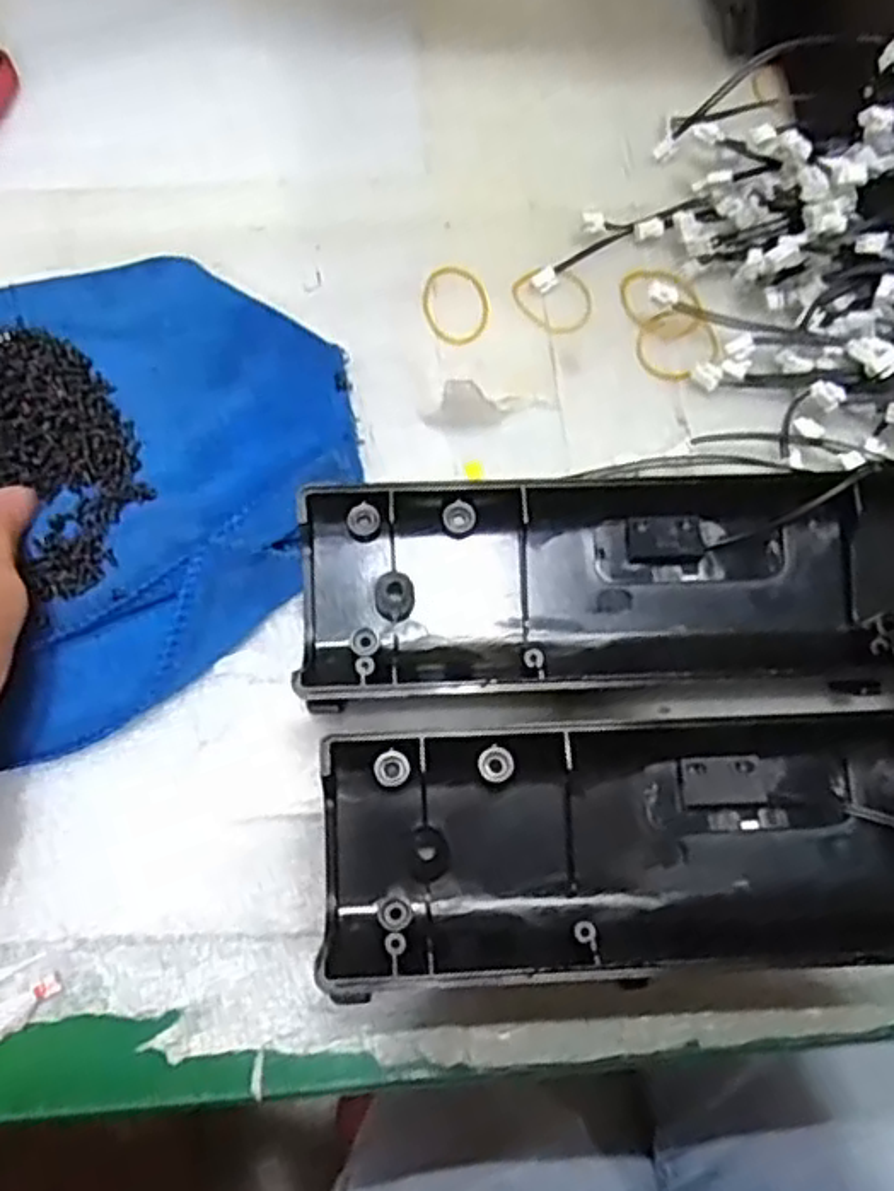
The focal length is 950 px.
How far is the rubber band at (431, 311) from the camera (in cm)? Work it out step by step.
Opposite edges: (455, 266), (455, 347)
Physical size ~ 3.0 cm
Size in the image = 347 - 266 = 81 px
Depth = focal length * physical size / size in the image = 950 * 3.0 / 81 = 35.2 cm
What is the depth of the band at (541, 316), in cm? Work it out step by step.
Opposite edges: (513, 299), (592, 299)
Physical size ~ 2.9 cm
Size in the image = 592 - 513 = 79 px
Depth = focal length * physical size / size in the image = 950 * 2.9 / 79 = 34.9 cm
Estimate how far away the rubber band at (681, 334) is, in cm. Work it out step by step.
Opposite edges: (635, 346), (719, 346)
Physical size ~ 3.1 cm
Size in the image = 719 - 635 = 84 px
Depth = focal length * physical size / size in the image = 950 * 3.1 / 84 = 35.1 cm
